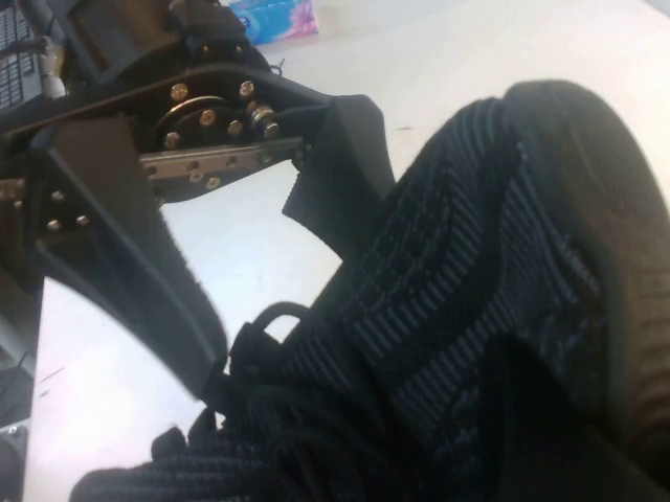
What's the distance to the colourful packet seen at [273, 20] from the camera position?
98.6 cm.

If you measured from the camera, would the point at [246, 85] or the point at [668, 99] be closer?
The nearer one is the point at [246, 85].

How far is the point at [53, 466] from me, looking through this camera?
Approximately 54.4 cm.

